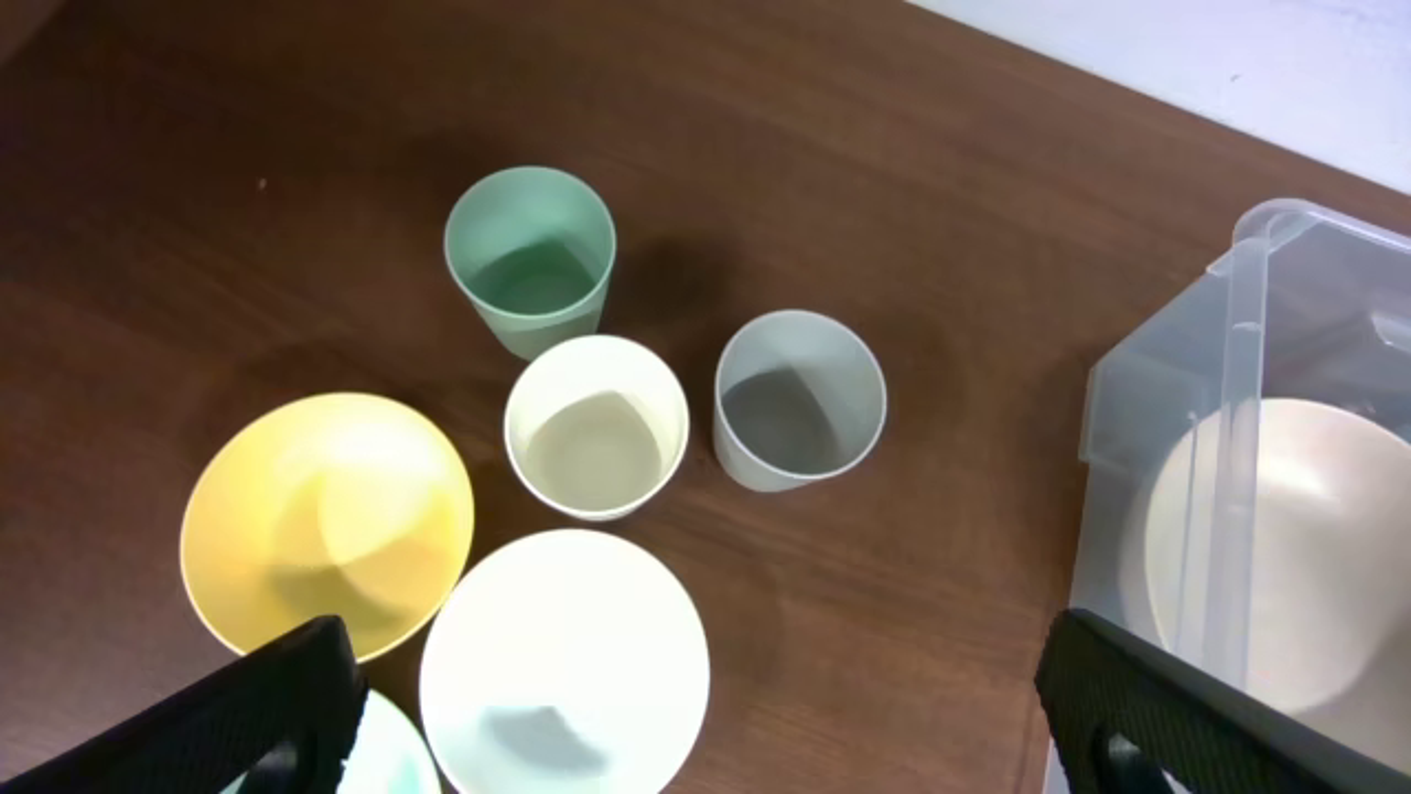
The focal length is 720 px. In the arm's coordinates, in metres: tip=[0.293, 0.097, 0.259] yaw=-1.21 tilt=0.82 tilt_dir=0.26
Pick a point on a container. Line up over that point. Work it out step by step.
Container: at (1286, 327)
Where the gripper would land: (641, 661)
Gap right in the picture ≈ 0.318 m
Gap up in the picture ≈ 0.162 m
Picture right, in the arm's axes = (cos(yaw), sin(yaw)) = (cos(-1.21), sin(-1.21)) = (0.353, -0.936)
Picture up, in the arm's axes = (-sin(yaw), cos(yaw)) = (0.936, 0.353)
Move = gap right × picture right + gap up × picture up = 0.318 × (0.353, -0.936) + 0.162 × (0.936, 0.353) = (0.264, -0.240) m
Goal = tip + move = (0.293, 0.097) + (0.264, -0.240) = (0.557, -0.143) m
Length of the move = √(0.264² + (-0.240)²) = 0.357 m
Lined up to begin with (within 0.02 m)? 0.357 ≥ 0.02, so no
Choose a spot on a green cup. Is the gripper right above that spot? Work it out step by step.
Green cup: at (532, 239)
Where the gripper would land: (641, 661)
Gap right in the picture ≈ -0.067 m
Gap up in the picture ≈ 0.207 m
Picture right, in the arm's axes = (cos(yaw), sin(yaw)) = (cos(-1.21), sin(-1.21)) = (0.353, -0.936)
Picture up, in the arm's axes = (-sin(yaw), cos(yaw)) = (0.936, 0.353)
Move = gap right × picture right + gap up × picture up = -0.067 × (0.353, -0.936) + 0.207 × (0.936, 0.353) = (0.170, 0.136) m
Goal = tip + move = (0.293, 0.097) + (0.170, 0.136) = (0.463, 0.233) m
Length of the move = √(0.170² + 0.136²) = 0.218 m
Lined up (within 0.02 m)? 0.218 ≥ 0.02, so no
